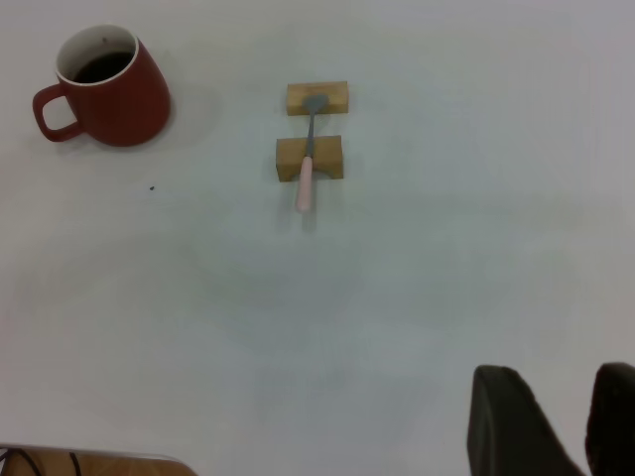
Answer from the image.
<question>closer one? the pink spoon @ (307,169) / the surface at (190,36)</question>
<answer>the pink spoon @ (307,169)</answer>
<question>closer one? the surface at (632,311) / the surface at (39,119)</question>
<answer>the surface at (632,311)</answer>
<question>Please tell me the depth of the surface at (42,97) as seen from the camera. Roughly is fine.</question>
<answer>56 cm</answer>
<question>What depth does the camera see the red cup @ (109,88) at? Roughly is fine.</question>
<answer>54 cm</answer>
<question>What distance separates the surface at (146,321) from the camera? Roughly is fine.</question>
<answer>51 cm</answer>
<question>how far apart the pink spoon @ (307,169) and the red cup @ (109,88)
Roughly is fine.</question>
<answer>19 cm</answer>
